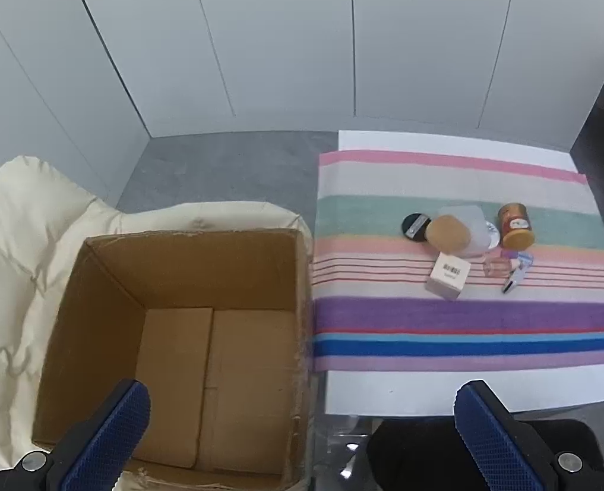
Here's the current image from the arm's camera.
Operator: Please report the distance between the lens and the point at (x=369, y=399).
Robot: 46.1 cm
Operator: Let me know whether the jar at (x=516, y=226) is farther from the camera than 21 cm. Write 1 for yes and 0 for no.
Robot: 1
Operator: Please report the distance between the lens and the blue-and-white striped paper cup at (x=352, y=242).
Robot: There isn't a blue-and-white striped paper cup in this view.
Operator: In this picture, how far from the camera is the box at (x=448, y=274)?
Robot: 49.7 cm
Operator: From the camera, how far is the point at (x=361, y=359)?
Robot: 49.1 cm
